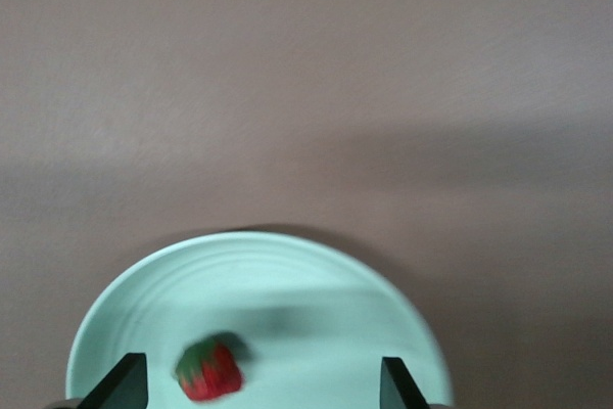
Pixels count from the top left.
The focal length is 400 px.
Q: move needed by the fingertips to reach the mint-green plate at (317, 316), gripper frame
I need it in cm.
A: Looks like 2.5 cm to the right, 1.2 cm up and 4.7 cm forward.
Q: From the tips of the fingers, how far forward along the approach axis is the small red strawberry (cm)?
A: 3.1 cm or so.
Q: Gripper aimed at the small red strawberry, within 5 cm? True or false?
A: true
